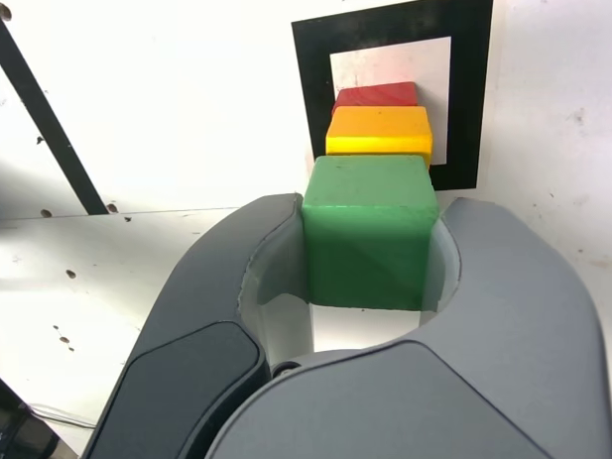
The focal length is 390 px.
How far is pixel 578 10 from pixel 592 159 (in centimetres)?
8.0

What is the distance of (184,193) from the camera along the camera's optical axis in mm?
277

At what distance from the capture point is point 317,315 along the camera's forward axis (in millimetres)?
327

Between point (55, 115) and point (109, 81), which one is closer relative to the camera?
point (109, 81)

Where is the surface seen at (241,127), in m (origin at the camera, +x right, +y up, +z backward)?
(-0.040, 0.063, -0.240)

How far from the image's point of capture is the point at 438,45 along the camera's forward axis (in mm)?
197

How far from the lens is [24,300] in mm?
390

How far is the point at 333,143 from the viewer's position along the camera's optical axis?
146mm

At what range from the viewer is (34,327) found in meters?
0.418

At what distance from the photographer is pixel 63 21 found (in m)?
0.221

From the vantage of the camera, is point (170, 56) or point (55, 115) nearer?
point (170, 56)

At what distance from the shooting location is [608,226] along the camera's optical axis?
0.780 ft

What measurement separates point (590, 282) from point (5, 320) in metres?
0.554

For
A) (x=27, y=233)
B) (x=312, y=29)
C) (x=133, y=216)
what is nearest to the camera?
(x=312, y=29)

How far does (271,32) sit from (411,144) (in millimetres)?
116

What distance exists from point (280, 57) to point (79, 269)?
0.267 metres

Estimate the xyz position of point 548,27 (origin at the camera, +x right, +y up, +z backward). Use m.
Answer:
(0.115, 0.096, -0.185)

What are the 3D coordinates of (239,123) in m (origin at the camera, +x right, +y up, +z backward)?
(-0.041, 0.065, -0.239)

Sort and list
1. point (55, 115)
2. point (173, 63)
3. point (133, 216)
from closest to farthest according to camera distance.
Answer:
point (173, 63)
point (55, 115)
point (133, 216)

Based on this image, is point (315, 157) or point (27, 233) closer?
point (315, 157)

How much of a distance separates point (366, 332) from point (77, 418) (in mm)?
469

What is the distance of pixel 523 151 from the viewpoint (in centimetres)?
22.0

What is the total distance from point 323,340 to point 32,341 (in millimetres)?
344
